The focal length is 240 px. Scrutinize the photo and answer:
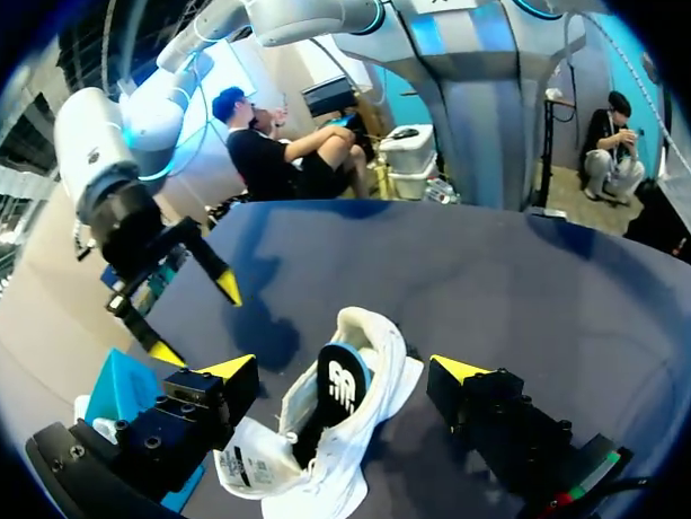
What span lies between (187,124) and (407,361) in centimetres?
182.8

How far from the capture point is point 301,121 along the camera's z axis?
2.255 meters

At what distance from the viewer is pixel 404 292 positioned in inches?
13.33

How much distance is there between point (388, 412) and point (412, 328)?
11.6 centimetres

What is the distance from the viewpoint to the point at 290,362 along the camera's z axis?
1.074 ft

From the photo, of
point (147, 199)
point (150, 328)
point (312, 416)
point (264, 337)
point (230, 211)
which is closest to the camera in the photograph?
point (147, 199)

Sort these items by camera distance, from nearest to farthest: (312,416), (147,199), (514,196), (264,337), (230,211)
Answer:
(147,199)
(312,416)
(264,337)
(514,196)
(230,211)

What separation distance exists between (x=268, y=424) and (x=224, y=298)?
1.068ft

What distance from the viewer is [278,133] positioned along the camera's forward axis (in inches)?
55.40

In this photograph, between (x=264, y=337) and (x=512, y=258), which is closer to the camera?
(x=512, y=258)

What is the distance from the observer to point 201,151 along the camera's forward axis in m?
1.556

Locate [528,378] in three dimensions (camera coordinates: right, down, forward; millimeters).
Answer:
(210, 133, 188)

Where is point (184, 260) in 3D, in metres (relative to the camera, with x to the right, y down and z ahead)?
(-1.126, -0.007, 1.396)

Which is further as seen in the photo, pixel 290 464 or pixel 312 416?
pixel 312 416

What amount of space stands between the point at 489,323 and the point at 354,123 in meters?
2.355

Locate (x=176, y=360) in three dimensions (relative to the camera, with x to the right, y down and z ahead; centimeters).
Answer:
(-16.3, 9.5, 17.2)

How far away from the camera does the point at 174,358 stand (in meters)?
0.171

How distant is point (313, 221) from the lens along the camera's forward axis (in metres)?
0.560

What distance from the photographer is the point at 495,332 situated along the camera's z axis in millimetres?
244

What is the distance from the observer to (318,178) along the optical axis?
3.811 ft

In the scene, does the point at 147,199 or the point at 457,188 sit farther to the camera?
the point at 457,188

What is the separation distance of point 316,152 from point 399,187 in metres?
0.828

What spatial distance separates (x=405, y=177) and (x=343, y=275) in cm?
139.0
